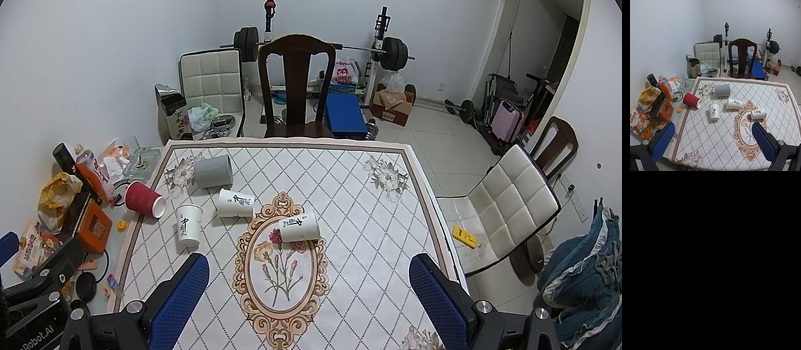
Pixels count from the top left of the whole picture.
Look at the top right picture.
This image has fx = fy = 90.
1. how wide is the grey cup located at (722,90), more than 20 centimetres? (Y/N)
N
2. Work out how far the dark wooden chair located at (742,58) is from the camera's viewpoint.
117.9 centimetres
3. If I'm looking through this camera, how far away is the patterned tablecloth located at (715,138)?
46.0 centimetres
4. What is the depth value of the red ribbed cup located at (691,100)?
56.7 centimetres
